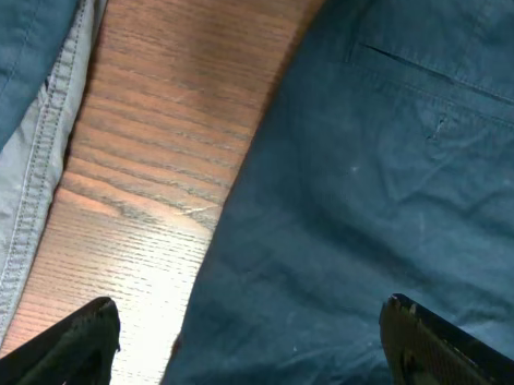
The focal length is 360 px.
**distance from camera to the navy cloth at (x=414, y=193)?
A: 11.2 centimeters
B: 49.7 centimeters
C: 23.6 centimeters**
C

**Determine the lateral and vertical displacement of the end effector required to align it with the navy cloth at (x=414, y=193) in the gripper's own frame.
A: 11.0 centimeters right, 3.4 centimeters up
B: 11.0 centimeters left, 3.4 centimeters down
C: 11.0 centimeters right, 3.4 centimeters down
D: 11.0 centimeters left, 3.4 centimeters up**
C

